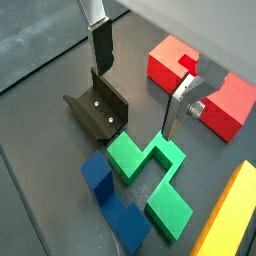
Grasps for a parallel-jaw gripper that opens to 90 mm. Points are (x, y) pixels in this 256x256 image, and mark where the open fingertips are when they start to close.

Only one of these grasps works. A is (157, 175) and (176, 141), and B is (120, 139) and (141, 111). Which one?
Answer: A

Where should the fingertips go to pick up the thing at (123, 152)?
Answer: [[136, 193], [140, 144]]

